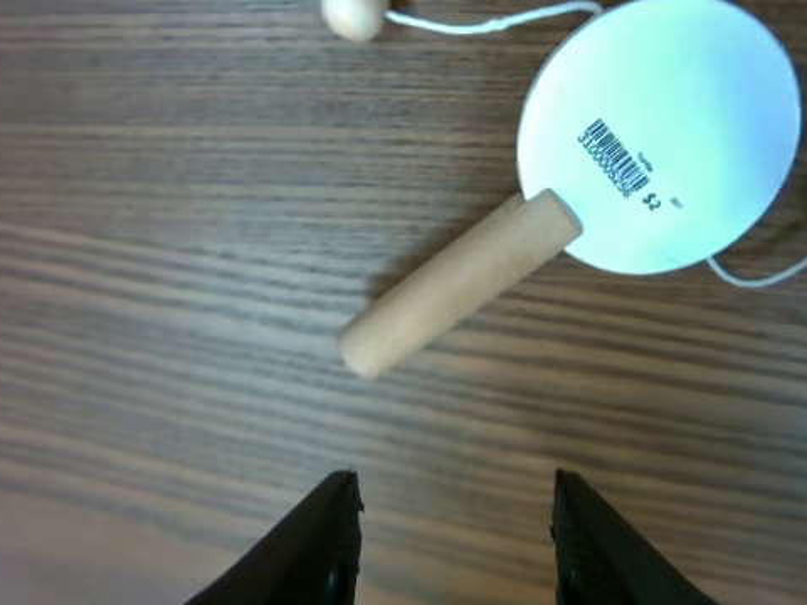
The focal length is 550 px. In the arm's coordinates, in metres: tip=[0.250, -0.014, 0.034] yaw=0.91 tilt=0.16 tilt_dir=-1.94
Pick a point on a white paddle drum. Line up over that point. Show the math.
White paddle drum: at (659, 136)
Where the gripper would land: (486, 345)
Offset right in the image ≈ 0.030 m
Offset up in the image ≈ 0.055 m
Image right, in the arm's axes = (cos(yaw), sin(yaw)) = (cos(0.91), sin(0.91)) = (0.614, 0.790)
Image up, in the arm's axes = (-sin(yaw), cos(yaw)) = (-0.790, 0.614)
Move = offset right × image right + offset up × image up = 0.030 × (0.614, 0.790) + 0.055 × (-0.790, 0.614) = (-0.025, 0.057) m
New position = tip + move = (0.250, -0.014) + (-0.025, 0.057) = (0.225, 0.043) m
Distance to move = √((-0.025)² + 0.057²) = 0.062 m
Lined up before moving (within 0.02 m)? 0.062 ≥ 0.02, so no
